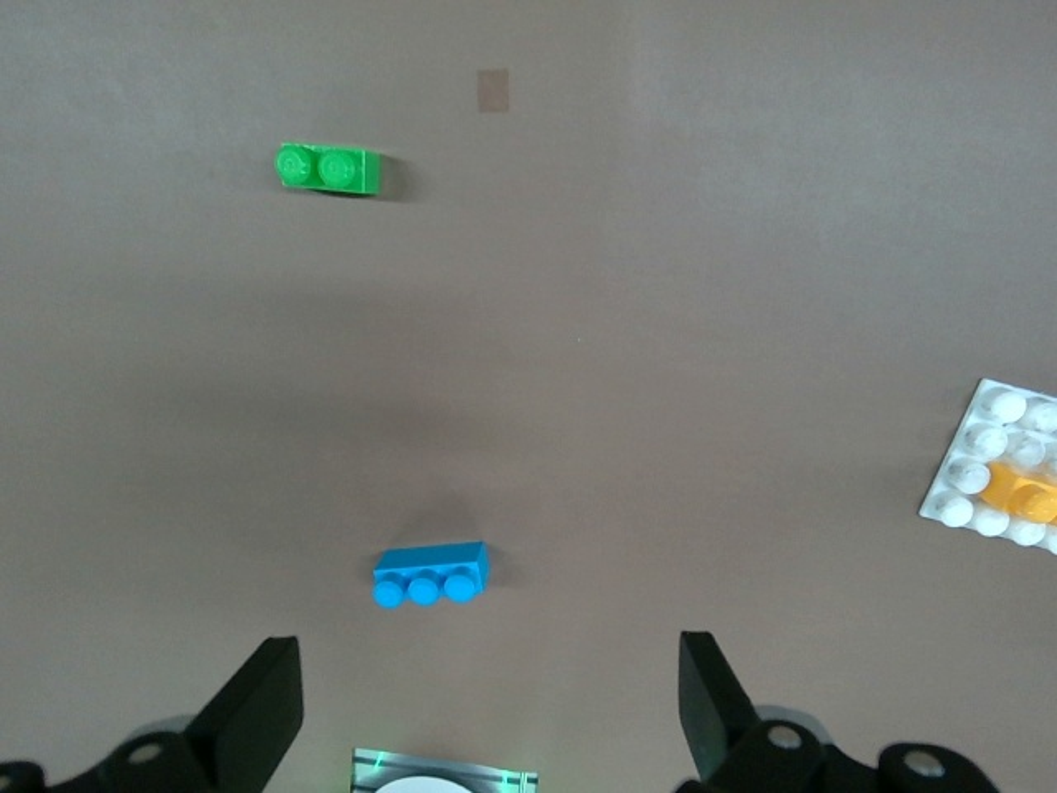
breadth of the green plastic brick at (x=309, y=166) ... 3.1 centimeters
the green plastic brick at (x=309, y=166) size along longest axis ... 7.6 centimeters
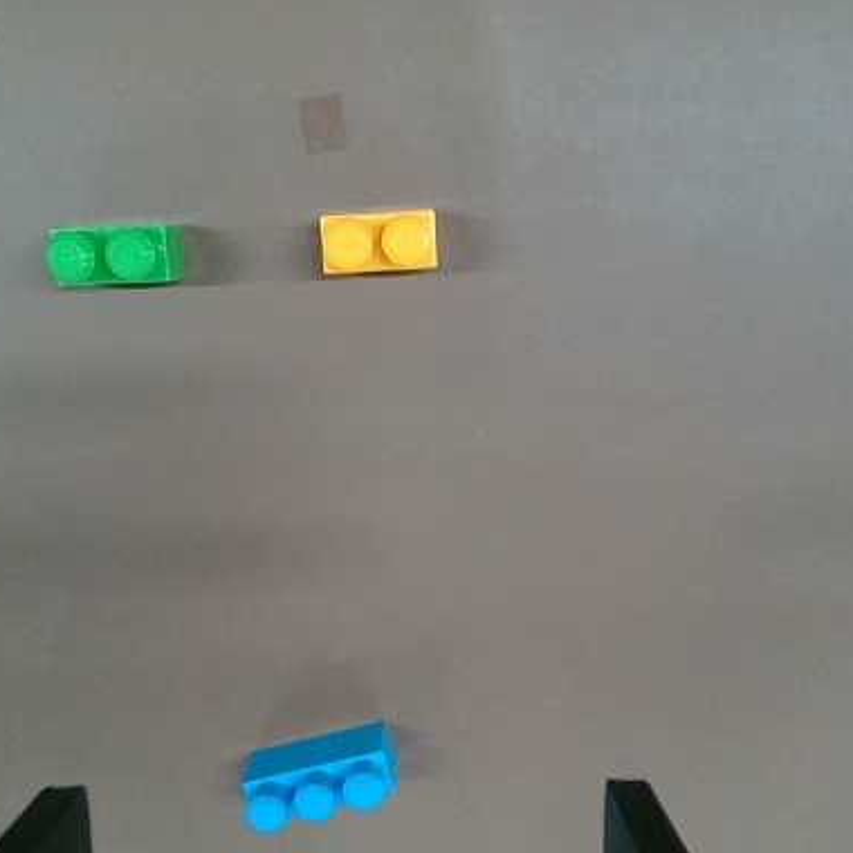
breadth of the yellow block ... 3.0 centimeters
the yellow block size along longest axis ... 6.1 centimeters
